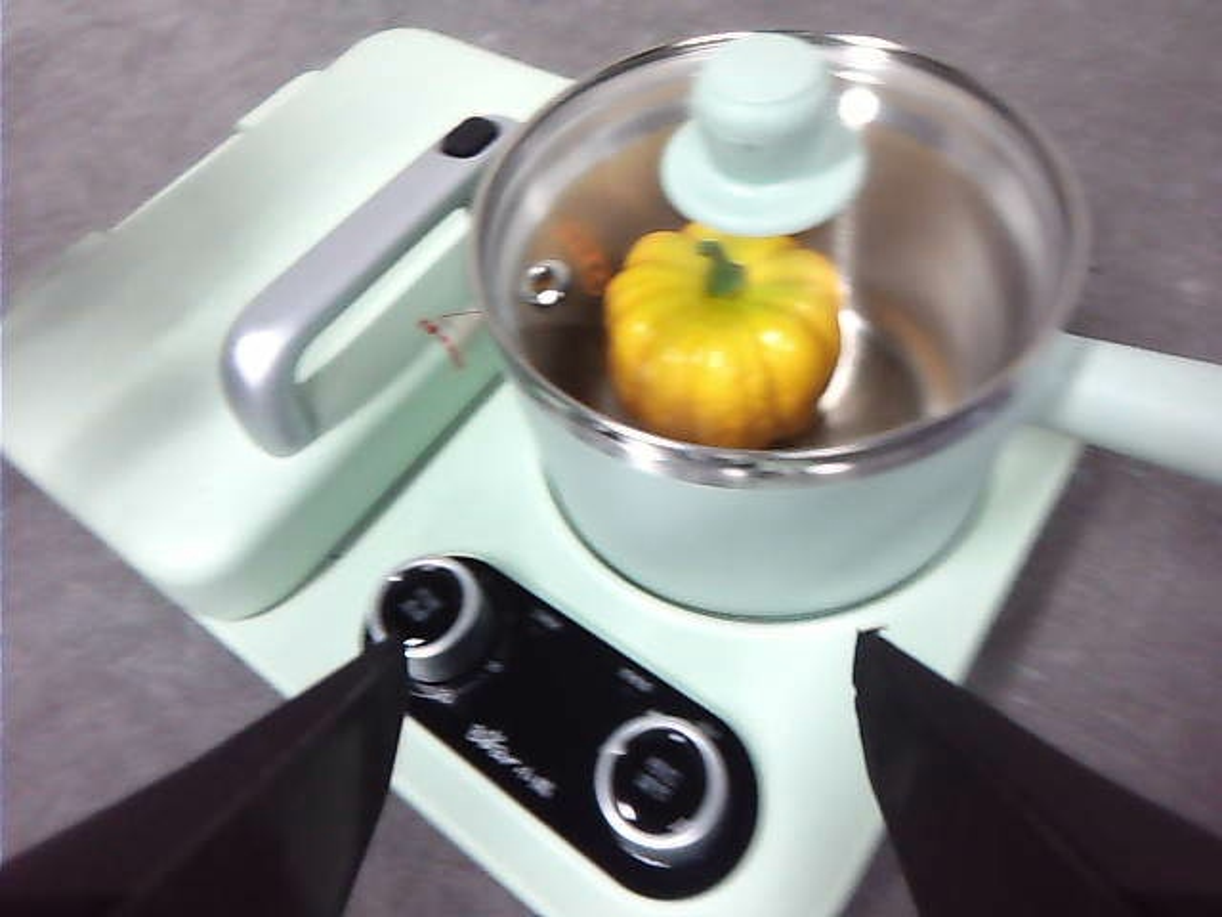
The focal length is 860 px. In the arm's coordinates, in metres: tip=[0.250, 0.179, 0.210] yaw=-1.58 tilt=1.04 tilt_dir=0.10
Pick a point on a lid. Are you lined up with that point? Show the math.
Lid: at (764, 144)
Going straight down, the gripper lands at: (710, 872)
Offset right in the image ≈ 0.031 m
Offset up in the image ≈ 0.127 m
Image right, in the arm's axes = (cos(yaw), sin(yaw)) = (cos(-1.58), sin(-1.58)) = (-0.009, -1.000)
Image up, in the arm's axes = (-sin(yaw), cos(yaw)) = (1.000, -0.009)
Move = offset right * image right + offset up * image up = 0.031 * (-0.009, -1.000) + 0.127 * (1.000, -0.009) = (0.127, -0.032) m
New position = tip + move = (0.250, 0.179) + (0.127, -0.032) = (0.377, 0.147) m
Distance to move = sqrt(0.127^2 + (-0.032)^2) = 0.131 m
Lined up (within 0.02 m)? 0.131 >= 0.02, so no
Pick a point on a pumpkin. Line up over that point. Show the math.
Pumpkin: at (722, 341)
Going straight down, the gripper lands at: (710, 872)
Offset right in the image ≈ 0.016 m
Offset up in the image ≈ 0.136 m
Image right, in the arm's axes = (cos(yaw), sin(yaw)) = (cos(-1.58), sin(-1.58)) = (-0.009, -1.000)
Image up, in the arm's axes = (-sin(yaw), cos(yaw)) = (1.000, -0.009)
Move = offset right * image right + offset up * image up = 0.016 * (-0.009, -1.000) + 0.136 * (1.000, -0.009) = (0.136, -0.017) m
New position = tip + move = (0.250, 0.179) + (0.136, -0.017) = (0.386, 0.162) m
Distance to move = sqrt(0.136^2 + (-0.017)^2) = 0.137 m
Already lined up (within 0.02 m)? 0.137 >= 0.02, so no
